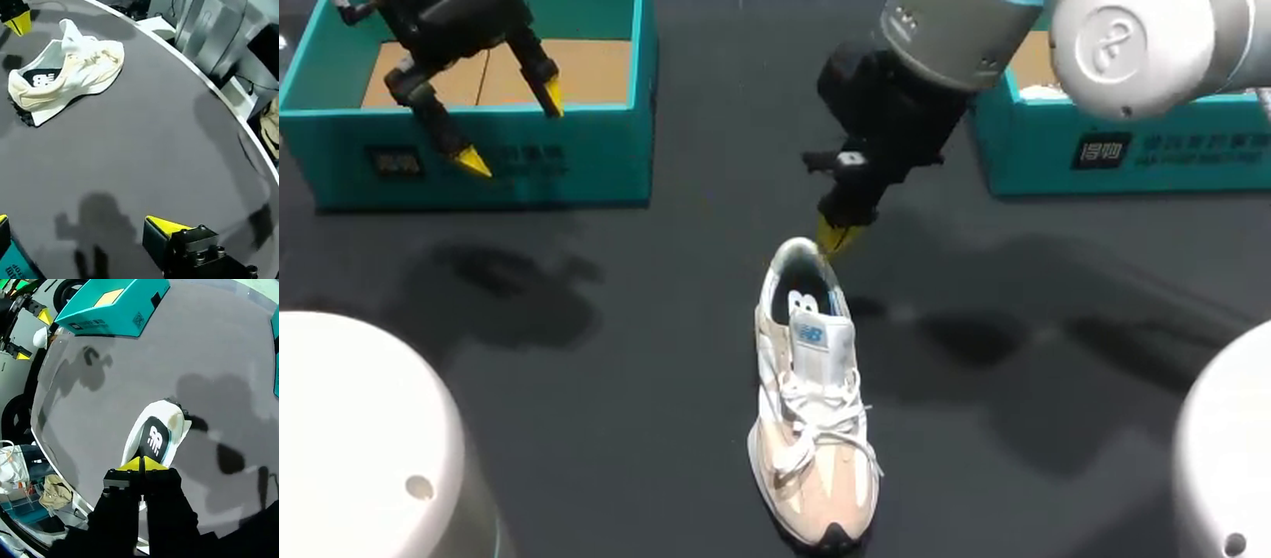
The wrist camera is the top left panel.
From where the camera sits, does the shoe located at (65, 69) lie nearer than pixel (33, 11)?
Yes
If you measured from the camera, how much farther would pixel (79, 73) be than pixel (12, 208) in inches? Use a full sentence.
Relative to the camera, pixel (79, 73) is deeper than pixel (12, 208) by 2.6 inches.
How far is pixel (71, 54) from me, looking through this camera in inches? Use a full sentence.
By my estimate, pixel (71, 54) is 11.3 inches from the camera.
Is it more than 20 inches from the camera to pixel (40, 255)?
No
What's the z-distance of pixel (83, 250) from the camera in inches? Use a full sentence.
Looking through the camera, pixel (83, 250) is about 10.5 inches away.
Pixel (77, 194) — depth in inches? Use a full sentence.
The estimated depth of pixel (77, 194) from the camera is 11.9 inches.
